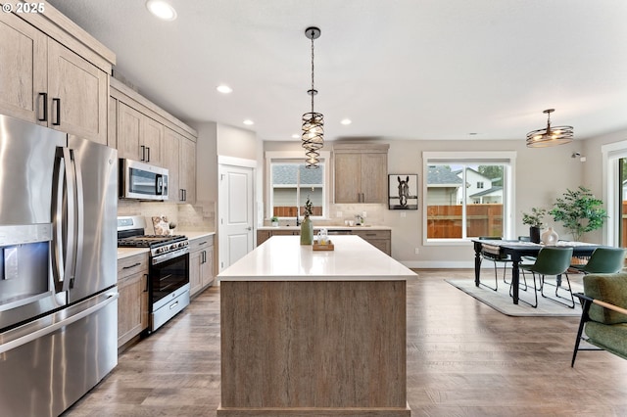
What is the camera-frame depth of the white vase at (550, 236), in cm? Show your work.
Edge pixels: (549, 227), (549, 245)
Physical size across the line of sight: about 25.5 cm
Size in pixels = 245 - 227 = 18 px
Focal length: about 290 px
Distance from the camera = focal length * physical size / size in pixels = 290 * 25.5 / 18 = 410.8 cm
